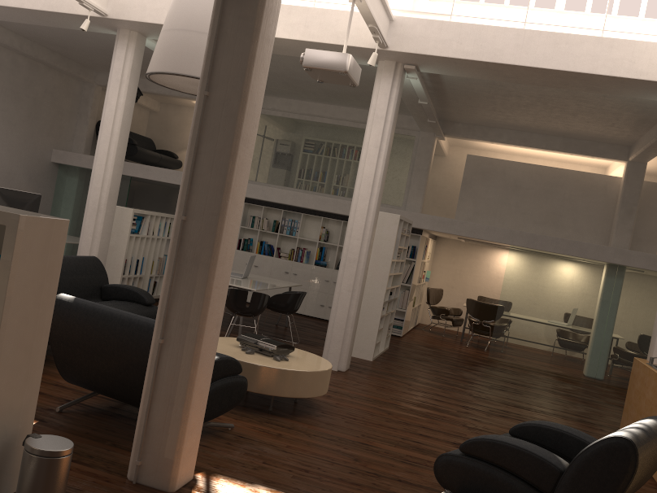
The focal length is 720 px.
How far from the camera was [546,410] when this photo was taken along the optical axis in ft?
38.5

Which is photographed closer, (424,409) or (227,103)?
(227,103)

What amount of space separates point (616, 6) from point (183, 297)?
29.3ft

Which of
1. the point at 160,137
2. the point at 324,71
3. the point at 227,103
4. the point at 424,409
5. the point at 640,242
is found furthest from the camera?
the point at 160,137

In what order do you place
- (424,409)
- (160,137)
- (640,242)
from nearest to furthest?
(424,409), (640,242), (160,137)

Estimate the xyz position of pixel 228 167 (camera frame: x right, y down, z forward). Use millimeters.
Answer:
(-743, -591, 5350)

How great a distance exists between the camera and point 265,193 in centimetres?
1768

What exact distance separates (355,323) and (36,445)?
7531 millimetres

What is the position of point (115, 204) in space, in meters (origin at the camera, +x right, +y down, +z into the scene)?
(-3.87, -0.76, 12.93)

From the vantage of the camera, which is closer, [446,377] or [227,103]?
[227,103]

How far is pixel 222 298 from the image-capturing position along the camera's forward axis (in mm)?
5631

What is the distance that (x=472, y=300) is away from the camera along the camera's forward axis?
710 inches

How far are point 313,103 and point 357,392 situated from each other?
32.7 feet

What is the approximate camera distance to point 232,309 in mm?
11640

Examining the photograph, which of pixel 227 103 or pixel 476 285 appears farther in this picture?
pixel 476 285

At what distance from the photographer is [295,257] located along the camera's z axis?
17.9 m

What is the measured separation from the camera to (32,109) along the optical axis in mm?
17952

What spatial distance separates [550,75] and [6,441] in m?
8.87

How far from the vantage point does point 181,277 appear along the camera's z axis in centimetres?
541

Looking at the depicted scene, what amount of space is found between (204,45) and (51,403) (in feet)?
14.3

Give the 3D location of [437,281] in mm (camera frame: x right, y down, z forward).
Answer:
(3227, 1046, 21500)

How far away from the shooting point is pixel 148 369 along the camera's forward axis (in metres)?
5.47

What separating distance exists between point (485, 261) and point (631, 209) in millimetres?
5245
